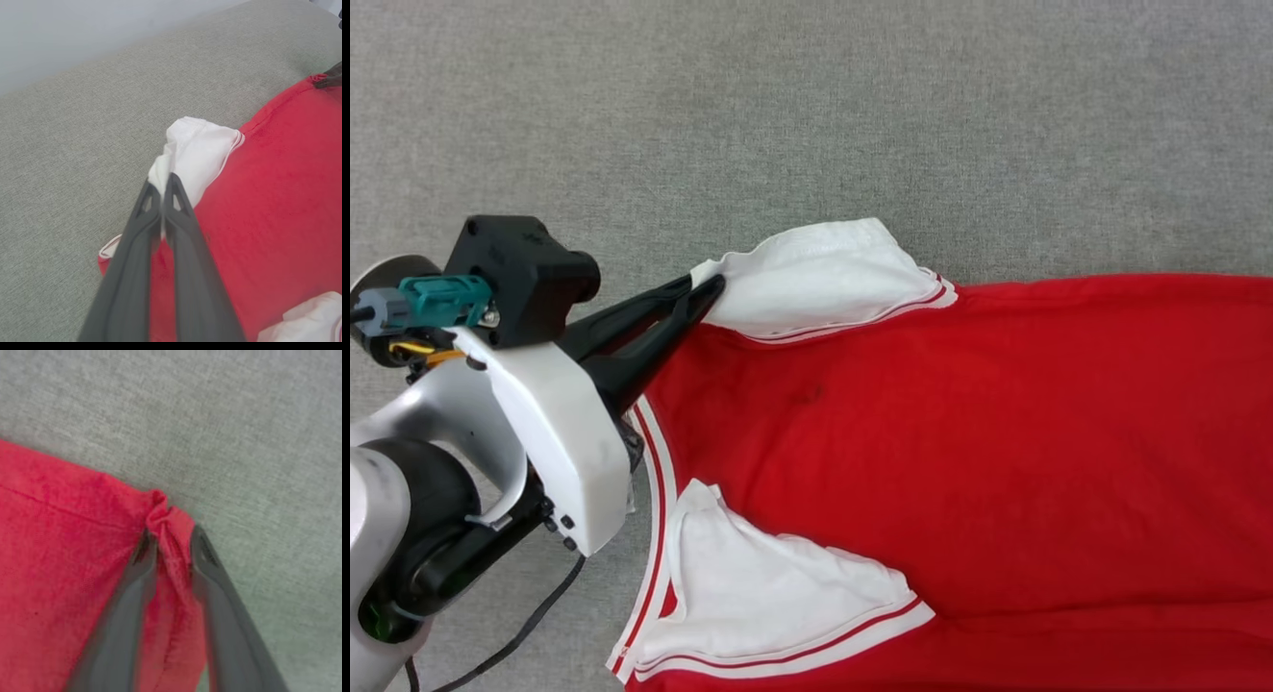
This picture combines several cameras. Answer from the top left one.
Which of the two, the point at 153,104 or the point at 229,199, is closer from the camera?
the point at 229,199

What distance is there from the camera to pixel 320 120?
0.302 metres

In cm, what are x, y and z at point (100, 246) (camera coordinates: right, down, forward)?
(-6.2, 6.7, 21.0)

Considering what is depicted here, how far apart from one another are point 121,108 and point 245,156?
161 millimetres

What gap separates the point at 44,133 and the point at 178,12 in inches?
20.22

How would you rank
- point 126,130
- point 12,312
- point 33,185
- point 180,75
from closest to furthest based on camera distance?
point 12,312 → point 33,185 → point 126,130 → point 180,75

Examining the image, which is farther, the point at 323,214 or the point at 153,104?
the point at 153,104

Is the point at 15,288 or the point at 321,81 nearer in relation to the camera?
the point at 15,288

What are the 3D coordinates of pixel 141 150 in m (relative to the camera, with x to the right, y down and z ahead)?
(-0.033, -0.023, 0.259)

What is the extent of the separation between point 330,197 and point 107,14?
0.529 m

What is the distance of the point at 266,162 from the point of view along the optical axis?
26.4cm

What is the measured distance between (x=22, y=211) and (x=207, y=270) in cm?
21.7

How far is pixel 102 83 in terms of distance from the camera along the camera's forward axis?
314 mm

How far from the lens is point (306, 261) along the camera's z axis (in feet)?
0.711

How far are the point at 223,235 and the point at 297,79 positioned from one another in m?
0.276

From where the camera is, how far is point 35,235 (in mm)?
210

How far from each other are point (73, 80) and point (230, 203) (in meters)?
0.265

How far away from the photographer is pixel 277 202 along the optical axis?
0.793 feet

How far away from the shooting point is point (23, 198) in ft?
0.742

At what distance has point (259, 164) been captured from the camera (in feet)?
0.858

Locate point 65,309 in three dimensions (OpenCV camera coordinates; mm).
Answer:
(-84, 110, 186)

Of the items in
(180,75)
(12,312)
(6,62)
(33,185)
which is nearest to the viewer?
(12,312)

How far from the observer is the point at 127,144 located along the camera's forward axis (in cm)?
26.2
